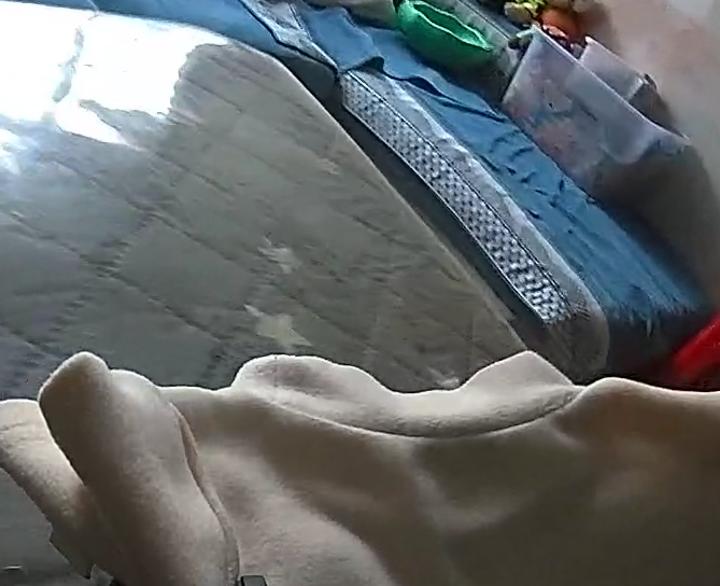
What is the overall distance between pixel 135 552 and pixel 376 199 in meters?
0.37

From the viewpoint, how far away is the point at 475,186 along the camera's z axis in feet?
5.13

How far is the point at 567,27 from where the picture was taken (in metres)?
2.10

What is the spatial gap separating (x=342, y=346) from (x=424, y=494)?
153mm

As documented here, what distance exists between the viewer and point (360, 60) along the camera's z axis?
5.841 ft

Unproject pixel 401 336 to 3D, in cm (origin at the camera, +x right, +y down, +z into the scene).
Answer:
(2.0, 2.0, 37.8)

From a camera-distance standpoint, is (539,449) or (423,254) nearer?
(539,449)

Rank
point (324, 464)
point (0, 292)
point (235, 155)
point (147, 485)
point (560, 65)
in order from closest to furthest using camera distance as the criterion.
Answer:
point (147, 485) → point (324, 464) → point (0, 292) → point (235, 155) → point (560, 65)

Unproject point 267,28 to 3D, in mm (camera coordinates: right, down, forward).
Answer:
(-183, -587, 1695)

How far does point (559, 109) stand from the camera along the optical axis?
1927mm

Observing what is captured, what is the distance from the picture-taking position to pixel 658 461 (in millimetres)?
213

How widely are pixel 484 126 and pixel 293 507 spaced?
175.1 cm

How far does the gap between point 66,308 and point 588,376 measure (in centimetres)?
131.3

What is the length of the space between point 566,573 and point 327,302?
0.639ft

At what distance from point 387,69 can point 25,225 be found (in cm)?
159.9

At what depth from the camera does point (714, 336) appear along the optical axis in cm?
152.8

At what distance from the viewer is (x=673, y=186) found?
1975mm

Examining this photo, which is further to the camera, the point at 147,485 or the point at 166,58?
the point at 166,58

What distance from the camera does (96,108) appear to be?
1.290 feet

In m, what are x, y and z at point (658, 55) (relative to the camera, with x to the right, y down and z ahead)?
(0.826, -0.649, 2.000)

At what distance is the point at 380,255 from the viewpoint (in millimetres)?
428

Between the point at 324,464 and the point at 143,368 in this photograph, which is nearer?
the point at 324,464

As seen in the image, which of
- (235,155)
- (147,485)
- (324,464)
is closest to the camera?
(147,485)
